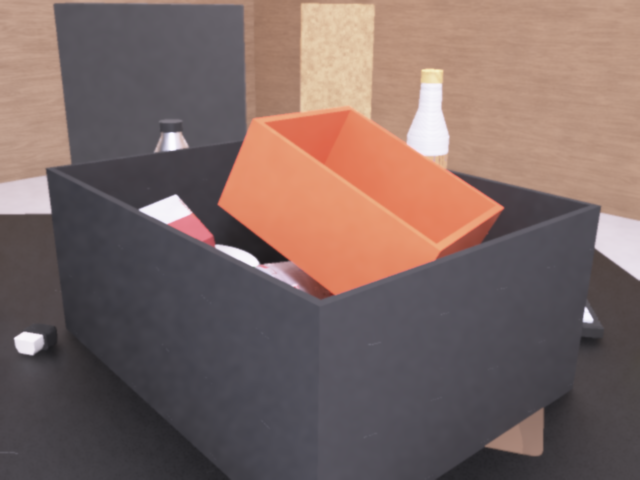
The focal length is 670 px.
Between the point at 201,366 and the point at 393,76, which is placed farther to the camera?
the point at 393,76

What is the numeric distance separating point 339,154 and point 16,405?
35.1 centimetres

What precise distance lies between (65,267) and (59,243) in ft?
0.08

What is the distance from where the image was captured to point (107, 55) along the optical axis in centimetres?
177.4

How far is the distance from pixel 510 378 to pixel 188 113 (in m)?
1.49

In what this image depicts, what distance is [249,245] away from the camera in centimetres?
82.3

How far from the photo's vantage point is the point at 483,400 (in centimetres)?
50.1

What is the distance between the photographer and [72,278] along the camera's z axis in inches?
25.63

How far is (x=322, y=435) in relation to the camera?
388 mm

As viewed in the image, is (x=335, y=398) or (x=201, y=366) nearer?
(x=335, y=398)

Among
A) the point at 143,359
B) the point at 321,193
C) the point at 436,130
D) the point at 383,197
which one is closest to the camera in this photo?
the point at 321,193

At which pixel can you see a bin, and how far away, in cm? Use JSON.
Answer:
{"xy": [340, 213], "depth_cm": 46.3}

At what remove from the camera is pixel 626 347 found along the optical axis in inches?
26.55

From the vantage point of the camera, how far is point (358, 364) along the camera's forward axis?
15.46 inches

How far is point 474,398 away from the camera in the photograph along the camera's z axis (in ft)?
1.61

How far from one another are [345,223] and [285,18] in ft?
13.45

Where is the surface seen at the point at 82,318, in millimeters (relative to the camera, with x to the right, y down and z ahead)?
(-230, 76, 653)

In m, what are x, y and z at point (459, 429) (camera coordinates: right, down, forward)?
(0.101, 0.137, 0.489)
